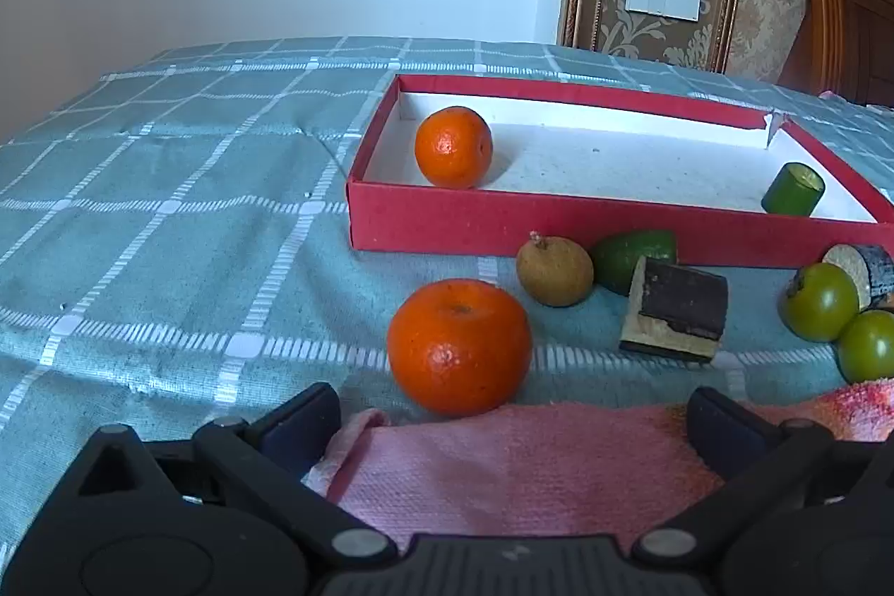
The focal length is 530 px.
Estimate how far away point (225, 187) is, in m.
0.269
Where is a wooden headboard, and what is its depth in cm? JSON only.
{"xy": [872, 42], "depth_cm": 107.2}
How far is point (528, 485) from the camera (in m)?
0.122
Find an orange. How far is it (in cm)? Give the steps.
Pixel: (460, 341)
Edge pixels: (387, 347), (532, 347)
Size in pixels = 532 - 387 = 145 px
Real size ≈ 4.3 cm
Depth = focal length × real size / size in pixels = 530 × 4.3 / 145 = 15.7 cm
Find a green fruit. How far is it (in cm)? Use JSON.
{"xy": [820, 299], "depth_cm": 19.5}
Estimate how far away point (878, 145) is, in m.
0.553
